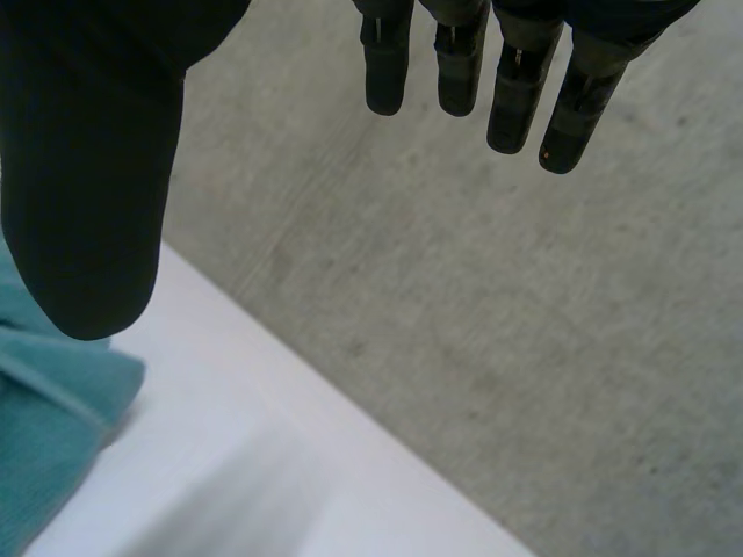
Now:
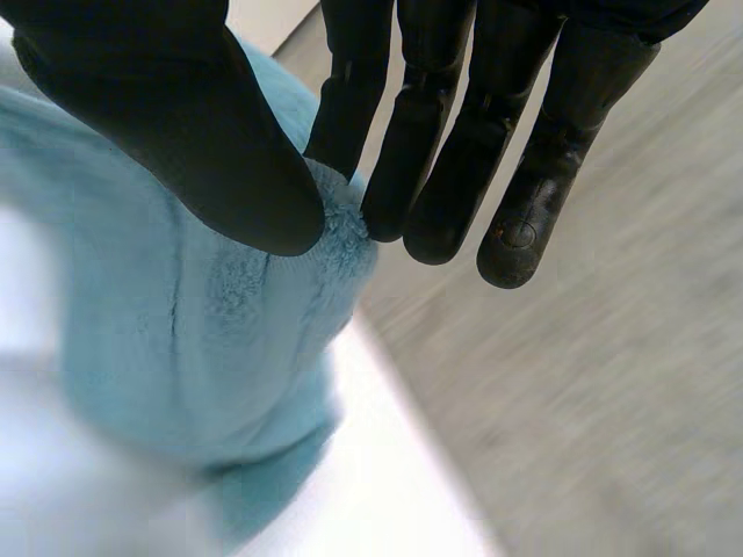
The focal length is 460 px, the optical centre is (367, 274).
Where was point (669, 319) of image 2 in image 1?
[454, 212]
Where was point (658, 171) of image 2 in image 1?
[420, 96]
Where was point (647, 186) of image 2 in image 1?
[415, 110]
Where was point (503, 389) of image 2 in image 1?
[353, 304]
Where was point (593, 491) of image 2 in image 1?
[437, 356]
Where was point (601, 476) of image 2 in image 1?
[439, 343]
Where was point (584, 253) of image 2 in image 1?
[384, 177]
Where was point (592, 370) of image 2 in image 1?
[413, 267]
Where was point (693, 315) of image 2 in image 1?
[469, 204]
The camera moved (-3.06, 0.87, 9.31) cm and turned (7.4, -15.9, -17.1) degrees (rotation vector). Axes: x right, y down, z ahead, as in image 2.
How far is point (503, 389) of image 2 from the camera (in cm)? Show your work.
In image 1: (353, 304)
Lens distortion: small
With the camera's turn undone = (353, 304) rotated by (-7.4, 15.9, 17.1) degrees = (464, 380)
Parallax in x = 464 − 503 = -39 px
Pixels from centre = 464 − 367 = 97 px
Depth = (focal length × move right − pixels from centre × move ahead) / parallax = (460 × (-3.06) − 97 × 9.31) / (-39) = (-1407.6 − 903.07) / (-39) = -2310.67 / (-39) = 59.2 cm
